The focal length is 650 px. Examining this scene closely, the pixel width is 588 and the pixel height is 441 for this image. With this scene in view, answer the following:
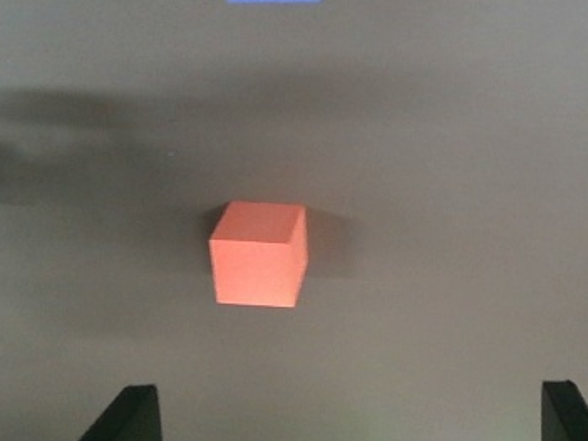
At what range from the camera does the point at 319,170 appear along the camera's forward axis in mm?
521

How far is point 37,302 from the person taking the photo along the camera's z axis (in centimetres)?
66.0

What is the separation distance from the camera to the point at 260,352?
63.7 centimetres

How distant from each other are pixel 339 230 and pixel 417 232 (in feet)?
0.216

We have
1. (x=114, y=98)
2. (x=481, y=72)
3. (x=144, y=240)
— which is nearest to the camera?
(x=481, y=72)

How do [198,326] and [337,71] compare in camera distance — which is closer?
[337,71]

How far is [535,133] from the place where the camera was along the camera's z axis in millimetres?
464

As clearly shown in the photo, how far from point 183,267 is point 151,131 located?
131 mm

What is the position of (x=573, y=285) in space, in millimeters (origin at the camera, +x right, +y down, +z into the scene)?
(235, 56, 525)

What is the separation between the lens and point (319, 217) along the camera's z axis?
0.544 m

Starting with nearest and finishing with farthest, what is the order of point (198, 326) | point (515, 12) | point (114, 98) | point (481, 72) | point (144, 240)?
1. point (515, 12)
2. point (481, 72)
3. point (114, 98)
4. point (144, 240)
5. point (198, 326)

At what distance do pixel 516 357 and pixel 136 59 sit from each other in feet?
1.347

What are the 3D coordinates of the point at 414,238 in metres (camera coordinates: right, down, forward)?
(0.101, 0.015, 0.535)

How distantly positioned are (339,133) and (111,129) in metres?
0.186

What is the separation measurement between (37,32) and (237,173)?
0.183 meters

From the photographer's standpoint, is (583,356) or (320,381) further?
(320,381)

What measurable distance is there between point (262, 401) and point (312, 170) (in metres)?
0.267

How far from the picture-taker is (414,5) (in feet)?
1.430

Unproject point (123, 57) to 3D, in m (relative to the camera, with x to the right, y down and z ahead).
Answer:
(-0.129, -0.125, 0.508)

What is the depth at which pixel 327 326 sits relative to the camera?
0.603 metres

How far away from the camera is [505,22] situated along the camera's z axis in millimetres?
427

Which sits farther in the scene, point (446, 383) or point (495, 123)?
point (446, 383)

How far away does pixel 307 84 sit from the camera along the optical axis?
19.10 inches
